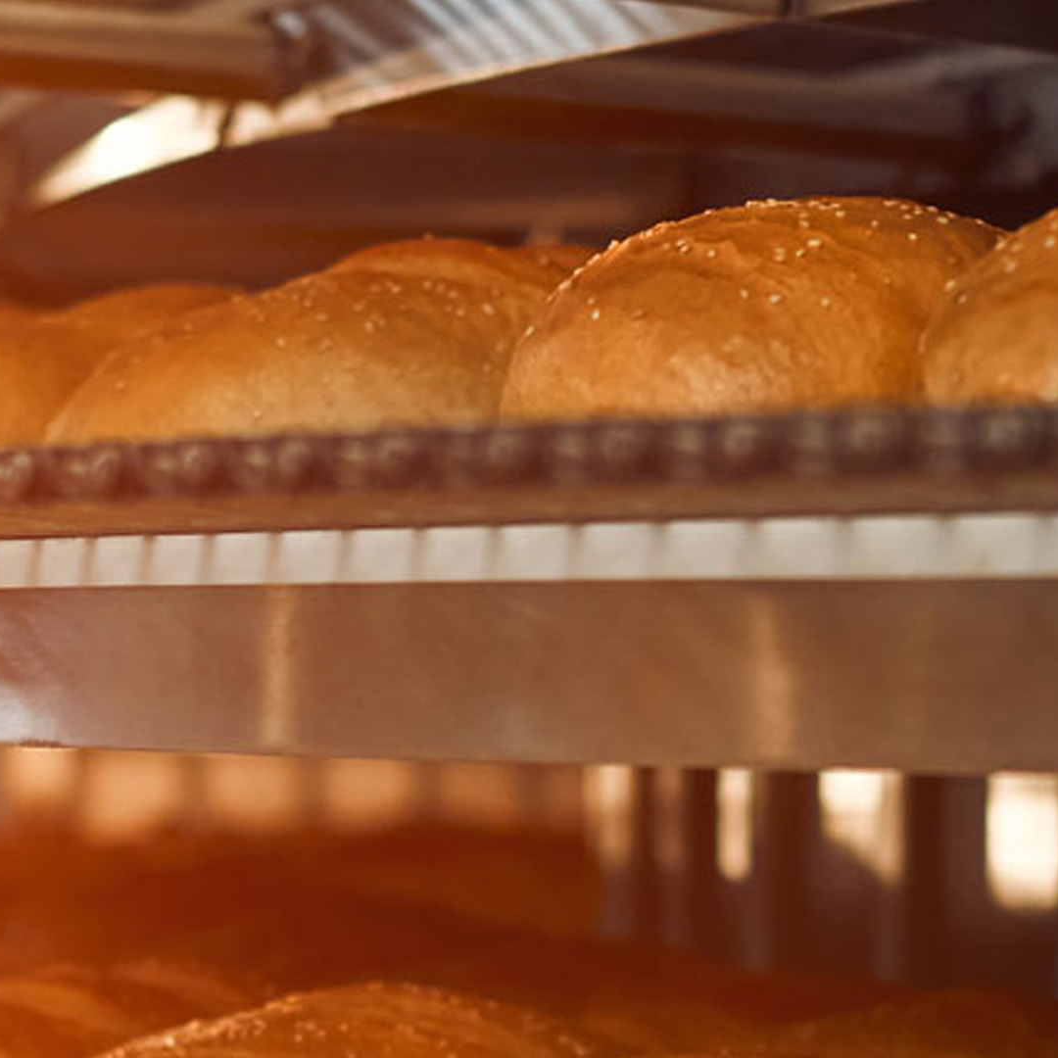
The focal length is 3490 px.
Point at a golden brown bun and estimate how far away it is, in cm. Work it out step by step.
Location: (325, 352)
Opposite edges: (54, 422), (562, 274)
Span in pixels = √((562 − 54)² + (422 − 274)²) = 529 px
Actual span ≈ 15.0 cm
Distance = focal length × actual span / span in pixels = 3490 × 15.0 / 529 = 99.0 cm
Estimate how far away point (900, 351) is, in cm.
91.0
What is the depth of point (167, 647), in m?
0.871
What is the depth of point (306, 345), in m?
0.981
